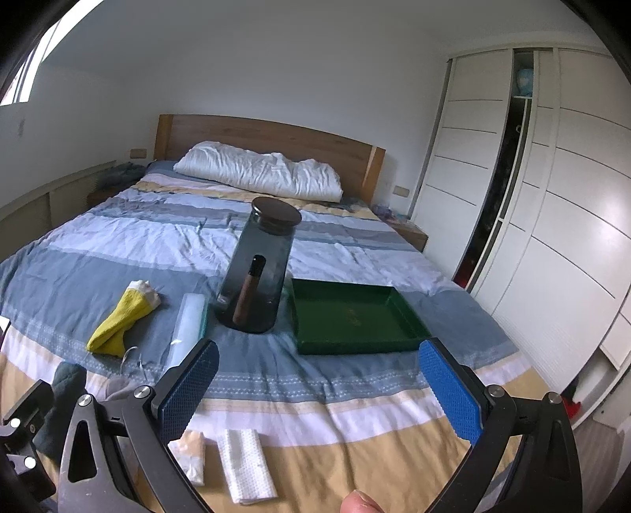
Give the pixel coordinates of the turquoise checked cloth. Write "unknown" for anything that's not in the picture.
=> unknown
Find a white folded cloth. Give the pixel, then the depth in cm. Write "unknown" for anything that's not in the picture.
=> (246,466), 18.2 centimeters
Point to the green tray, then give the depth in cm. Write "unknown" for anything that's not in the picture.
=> (355,316), 50.0 centimeters
